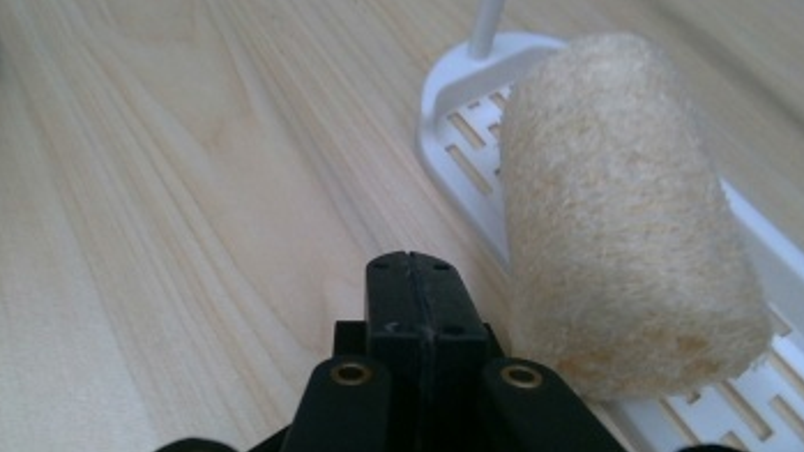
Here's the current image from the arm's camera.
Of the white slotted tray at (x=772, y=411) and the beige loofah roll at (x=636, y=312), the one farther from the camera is the white slotted tray.
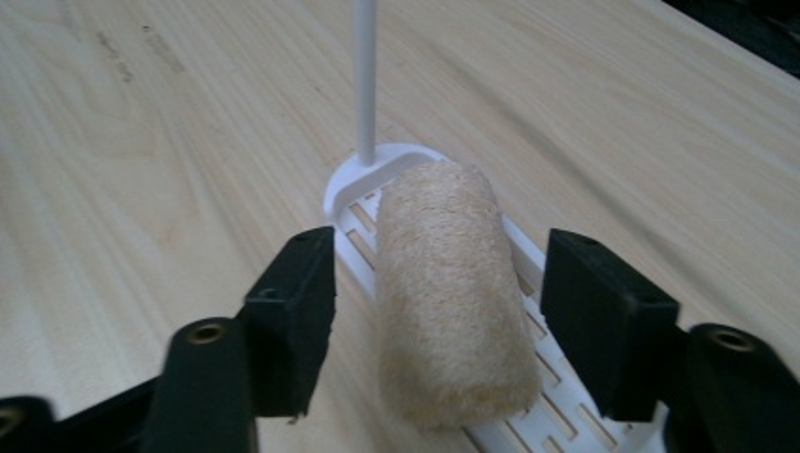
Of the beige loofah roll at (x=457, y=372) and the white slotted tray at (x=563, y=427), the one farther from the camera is the white slotted tray.
